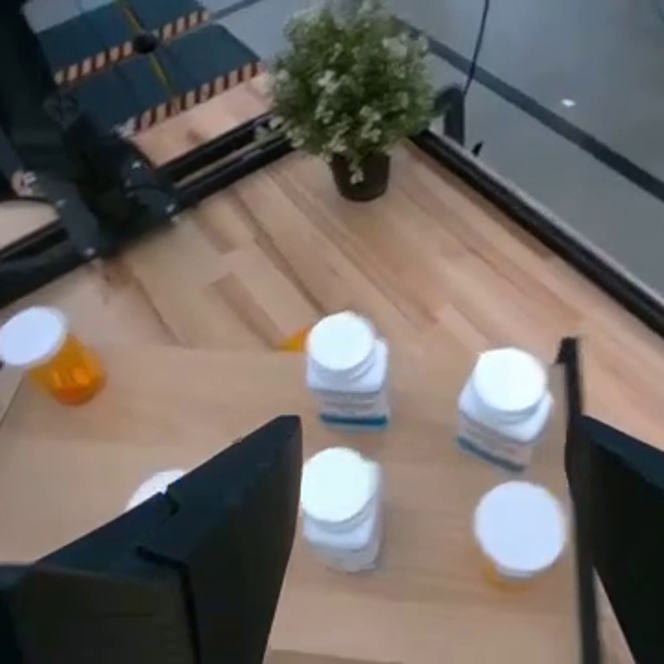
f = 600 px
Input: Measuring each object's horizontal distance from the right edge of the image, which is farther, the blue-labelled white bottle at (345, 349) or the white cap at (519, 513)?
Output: The blue-labelled white bottle.
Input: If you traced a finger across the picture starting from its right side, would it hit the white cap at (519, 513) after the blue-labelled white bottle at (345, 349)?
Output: No.
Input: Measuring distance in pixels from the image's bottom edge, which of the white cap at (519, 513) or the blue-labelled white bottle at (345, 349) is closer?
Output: The white cap.
